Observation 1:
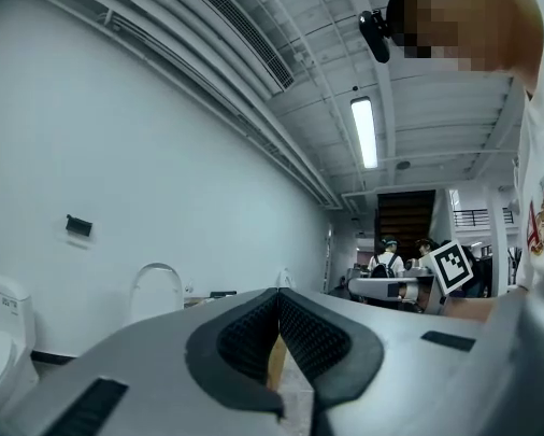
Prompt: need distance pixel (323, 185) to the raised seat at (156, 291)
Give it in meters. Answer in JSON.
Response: {"estimate_m": 2.68}

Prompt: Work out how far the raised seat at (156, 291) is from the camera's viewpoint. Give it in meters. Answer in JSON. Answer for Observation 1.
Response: {"estimate_m": 0.90}

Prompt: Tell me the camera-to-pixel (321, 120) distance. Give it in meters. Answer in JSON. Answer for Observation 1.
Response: {"estimate_m": 1.81}

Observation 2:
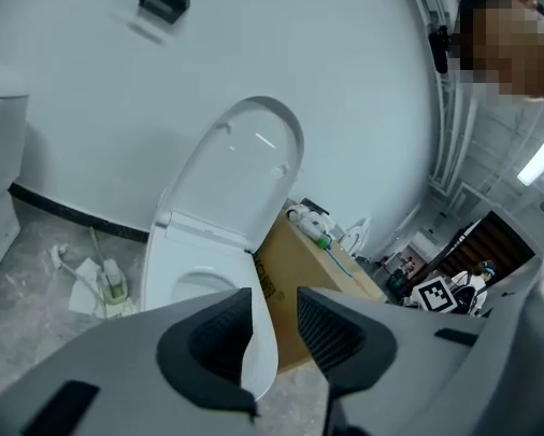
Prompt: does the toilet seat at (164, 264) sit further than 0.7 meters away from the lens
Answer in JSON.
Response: {"estimate": false}

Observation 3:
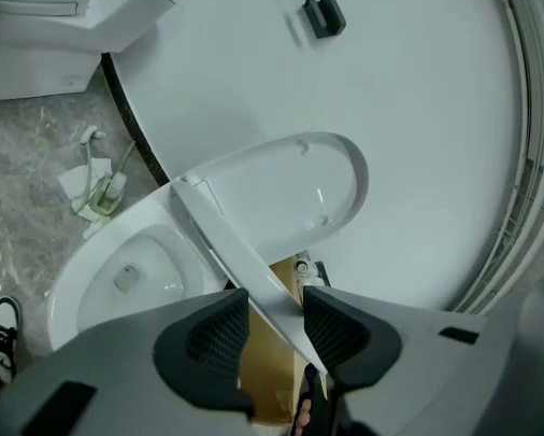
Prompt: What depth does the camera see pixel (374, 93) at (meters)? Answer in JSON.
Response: {"estimate_m": 0.49}

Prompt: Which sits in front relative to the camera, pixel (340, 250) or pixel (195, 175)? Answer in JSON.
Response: {"estimate": "pixel (195, 175)"}

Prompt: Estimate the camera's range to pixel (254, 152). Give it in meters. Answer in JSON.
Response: {"estimate_m": 0.43}

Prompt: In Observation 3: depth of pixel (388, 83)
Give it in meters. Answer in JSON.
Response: {"estimate_m": 0.46}

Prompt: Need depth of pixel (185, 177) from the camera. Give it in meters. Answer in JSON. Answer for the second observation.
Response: {"estimate_m": 0.44}

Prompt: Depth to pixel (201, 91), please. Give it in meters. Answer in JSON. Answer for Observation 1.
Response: {"estimate_m": 1.33}

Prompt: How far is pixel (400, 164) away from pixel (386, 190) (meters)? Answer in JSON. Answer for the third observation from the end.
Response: {"estimate_m": 0.76}

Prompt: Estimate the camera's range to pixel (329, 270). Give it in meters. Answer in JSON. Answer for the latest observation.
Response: {"estimate_m": 1.07}

